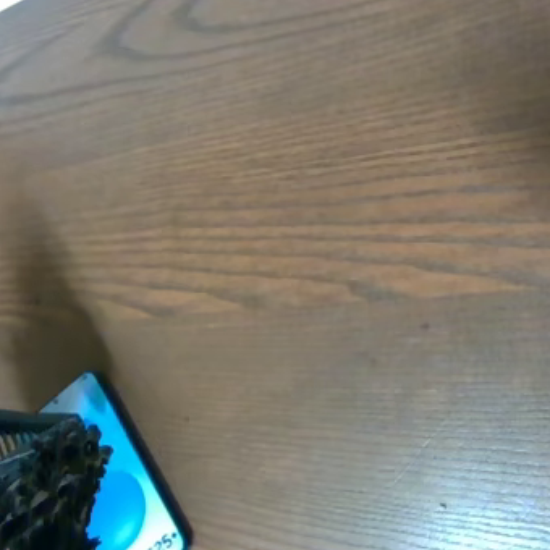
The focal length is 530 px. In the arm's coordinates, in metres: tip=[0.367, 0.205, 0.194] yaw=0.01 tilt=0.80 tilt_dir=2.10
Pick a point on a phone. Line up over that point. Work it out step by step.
Phone: at (139, 524)
Going straight down, the gripper lands at: (515, 411)
Gap right in the image ~ -0.248 m
Gap up in the image ~ -0.081 m
Image right, in the arm's axes = (cos(yaw), sin(yaw)) = (cos(0.01), sin(0.01)) = (1.000, 0.010)
Image up, in the arm's axes = (-sin(yaw), cos(yaw)) = (-0.010, 1.000)
Move = gap right * image right + gap up * image up = -0.248 * (1.000, 0.010) + (-0.081) * (-0.010, 1.000) = (-0.247, -0.083) m
Target = tip + move = (0.367, 0.205) + (-0.247, -0.083) = (0.120, 0.122) m
Distance to move = sqrt((-0.247)**2 + (-0.083)**2) = 0.261 m
Lined up already (within 0.02 m)? 0.261 >= 0.02, so no
